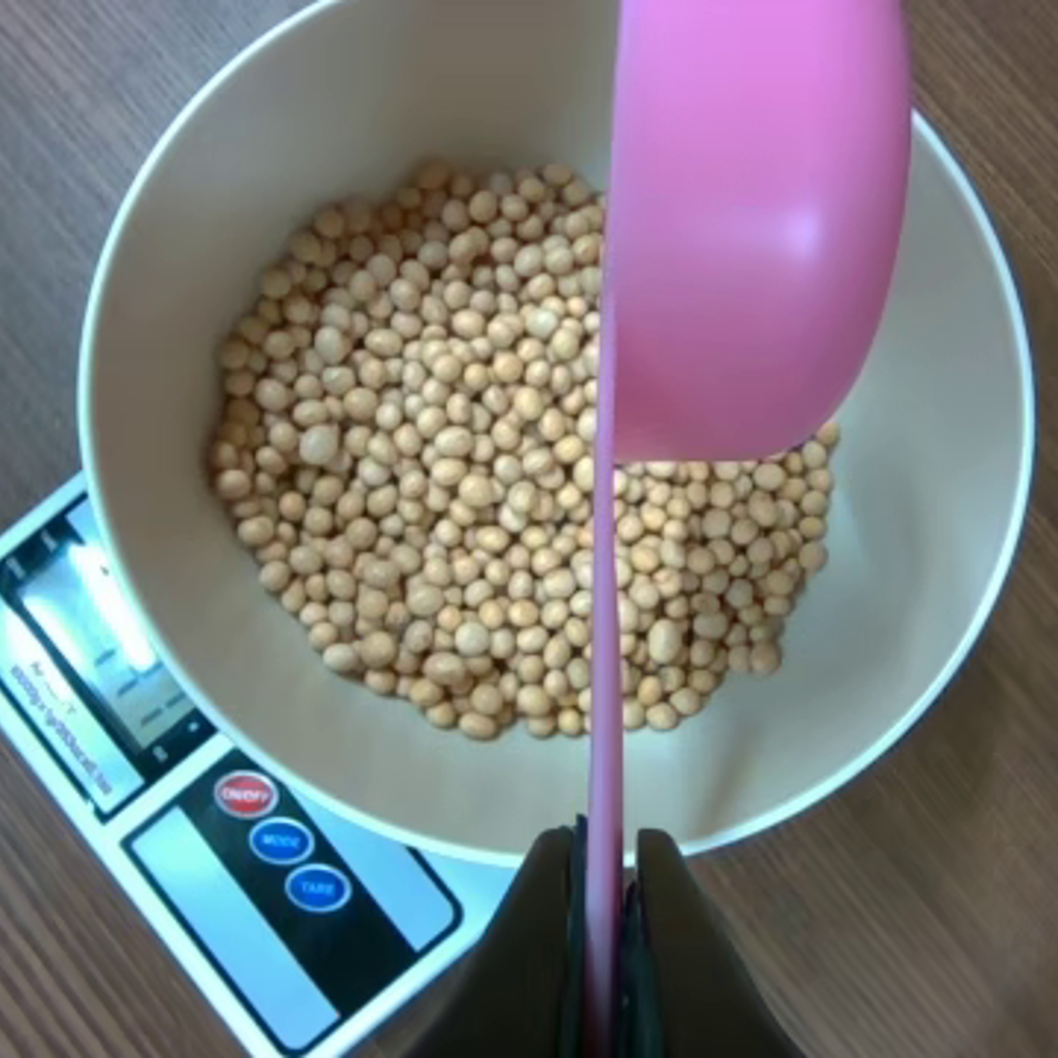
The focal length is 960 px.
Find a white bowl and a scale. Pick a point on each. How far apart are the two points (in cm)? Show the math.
White bowl: at (386, 83), depth ~ 19.2 cm
Scale: at (312, 915), depth ~ 22.7 cm
Difference across the image ~ 18.4 cm
Depth difference = 22.7 - 19.2 = 3.5 cm
Total distance = sqrt(difference across the image**2 + depth difference**2) = sqrt(18.4**2 + 3.5**2) = 18.7 cm
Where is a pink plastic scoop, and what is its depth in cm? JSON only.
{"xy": [765, 83], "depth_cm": 10.5}
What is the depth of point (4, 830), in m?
0.241
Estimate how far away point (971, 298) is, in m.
0.181
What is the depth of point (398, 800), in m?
0.164
